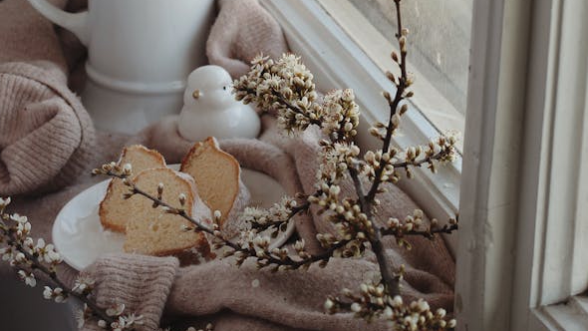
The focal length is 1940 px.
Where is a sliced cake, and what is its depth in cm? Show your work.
Location: (161, 220)
Edges: (161, 167), (167, 255)
Size in the image = √((167 - 161)² + (255 - 167)²) = 88 px
Physical size ≈ 5.8 cm
Distance from the camera = focal length × physical size / size in the image = 1940 × 5.8 / 88 = 127.9 cm
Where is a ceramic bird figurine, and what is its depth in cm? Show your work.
Location: (215, 107)
Edges: (187, 84), (256, 137)
Size in the image = √((256 - 187)² + (137 - 84)²) = 87 px
Physical size ≈ 6.3 cm
Distance from the camera = focal length × physical size / size in the image = 1940 × 6.3 / 87 = 140.5 cm
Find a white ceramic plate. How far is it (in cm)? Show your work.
Location: (101, 240)
Edges: (54, 236), (282, 189)
Size in the image = √((282 - 54)² + (236 - 189)²) = 233 px
Physical size ≈ 15.9 cm
Distance from the camera = focal length × physical size / size in the image = 1940 × 15.9 / 233 = 132.4 cm
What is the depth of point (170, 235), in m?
1.279
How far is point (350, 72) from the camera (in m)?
1.438
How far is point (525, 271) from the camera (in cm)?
115.0
